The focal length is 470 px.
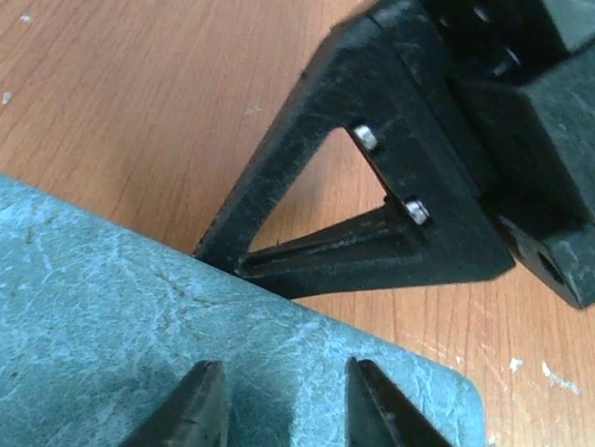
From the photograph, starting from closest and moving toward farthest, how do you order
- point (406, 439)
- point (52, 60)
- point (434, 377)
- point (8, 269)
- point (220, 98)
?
point (406, 439) < point (8, 269) < point (434, 377) < point (52, 60) < point (220, 98)

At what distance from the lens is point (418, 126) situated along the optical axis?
3.69 inches

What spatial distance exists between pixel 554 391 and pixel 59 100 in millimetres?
216

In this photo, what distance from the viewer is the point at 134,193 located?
146 mm

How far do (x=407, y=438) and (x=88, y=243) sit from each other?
0.247ft

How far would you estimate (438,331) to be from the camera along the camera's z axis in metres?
0.178

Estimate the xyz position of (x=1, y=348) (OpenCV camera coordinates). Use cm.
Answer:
(-5.5, 2.3, 8.3)

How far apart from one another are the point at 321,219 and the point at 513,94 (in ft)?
0.355

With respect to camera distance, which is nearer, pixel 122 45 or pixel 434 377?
pixel 434 377

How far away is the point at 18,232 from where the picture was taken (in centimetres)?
9.5

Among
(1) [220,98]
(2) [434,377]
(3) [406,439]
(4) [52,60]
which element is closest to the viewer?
(3) [406,439]

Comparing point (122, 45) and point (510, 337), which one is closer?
point (122, 45)

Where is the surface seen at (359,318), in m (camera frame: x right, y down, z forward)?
(0.022, 0.033, 0.164)

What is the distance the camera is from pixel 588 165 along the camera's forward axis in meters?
0.073

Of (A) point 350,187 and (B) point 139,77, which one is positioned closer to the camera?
(B) point 139,77

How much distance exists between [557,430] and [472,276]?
0.385 feet

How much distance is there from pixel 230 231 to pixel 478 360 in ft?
0.387

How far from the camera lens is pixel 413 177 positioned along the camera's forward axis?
99 millimetres

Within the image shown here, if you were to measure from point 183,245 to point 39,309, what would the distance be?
0.195ft

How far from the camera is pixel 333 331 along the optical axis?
116 millimetres

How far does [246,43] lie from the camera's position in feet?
0.653

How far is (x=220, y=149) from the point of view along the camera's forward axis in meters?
0.169

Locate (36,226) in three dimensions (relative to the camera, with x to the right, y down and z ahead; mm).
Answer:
(-56, 1, 97)
